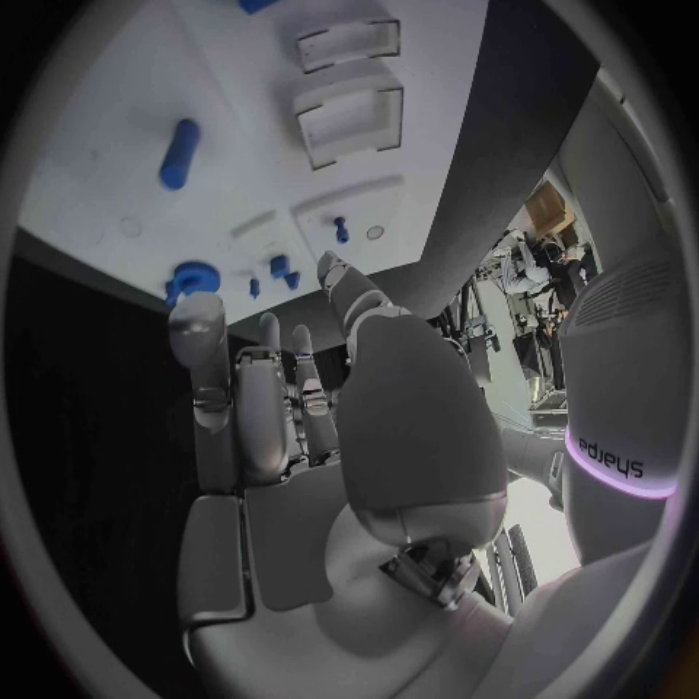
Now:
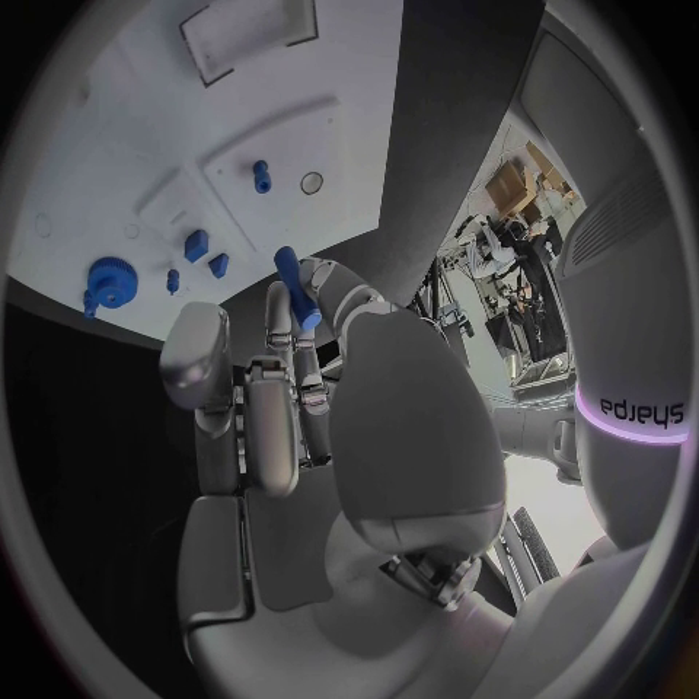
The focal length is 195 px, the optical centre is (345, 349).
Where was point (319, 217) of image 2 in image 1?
[375, 253]
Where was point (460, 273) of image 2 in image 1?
[493, 284]
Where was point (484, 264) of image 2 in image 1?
[517, 280]
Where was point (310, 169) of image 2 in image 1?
[376, 224]
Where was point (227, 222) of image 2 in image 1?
[306, 252]
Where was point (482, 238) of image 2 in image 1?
[518, 253]
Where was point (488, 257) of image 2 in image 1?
[522, 273]
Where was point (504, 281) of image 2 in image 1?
[536, 301]
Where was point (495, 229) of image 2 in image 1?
[531, 246]
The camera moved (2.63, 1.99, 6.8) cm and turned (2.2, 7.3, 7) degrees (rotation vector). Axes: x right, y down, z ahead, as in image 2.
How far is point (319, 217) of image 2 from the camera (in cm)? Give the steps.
In image 1: (375, 253)
Lens distortion: too large to triangulate
Estimated depth ~ 20.6 cm
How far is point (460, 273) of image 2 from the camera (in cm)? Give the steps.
In image 1: (493, 284)
Lens distortion: too large to triangulate
Estimated depth ~ 302.5 cm
